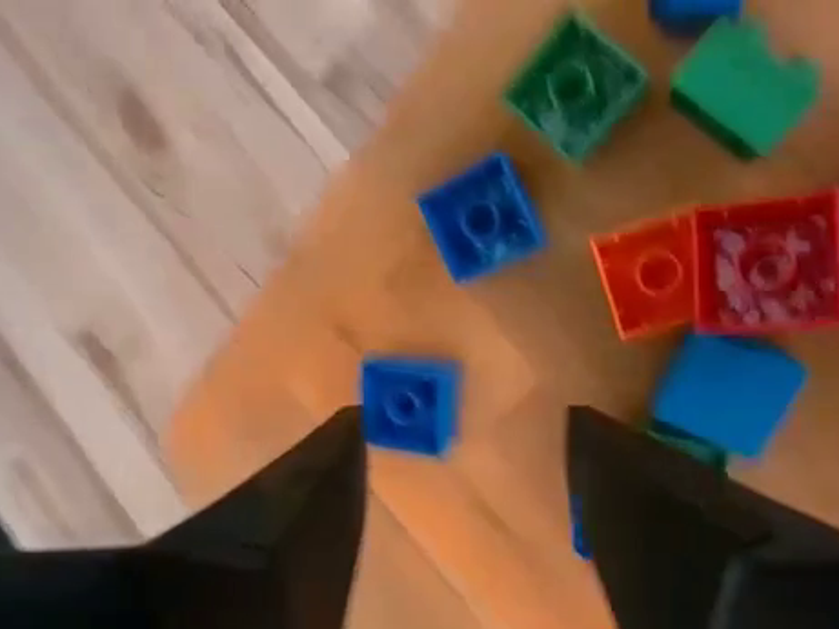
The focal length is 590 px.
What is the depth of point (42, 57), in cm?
28.4
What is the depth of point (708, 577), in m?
0.063
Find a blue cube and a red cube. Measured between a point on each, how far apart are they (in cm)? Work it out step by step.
Blue cube: at (477, 209), depth ≈ 19.5 cm
Red cube: at (768, 244), depth ≈ 15.7 cm
Gap in the image plane ≈ 7.6 cm
Depth gap = 19.5 − 15.7 = 3.8 cm
Straight-line distance = √(gap in the image plane² + depth gap²) = √(7.6² + 3.8²) = 8.5 cm
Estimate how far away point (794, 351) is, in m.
0.185
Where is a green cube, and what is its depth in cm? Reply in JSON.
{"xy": [579, 84], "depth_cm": 17.9}
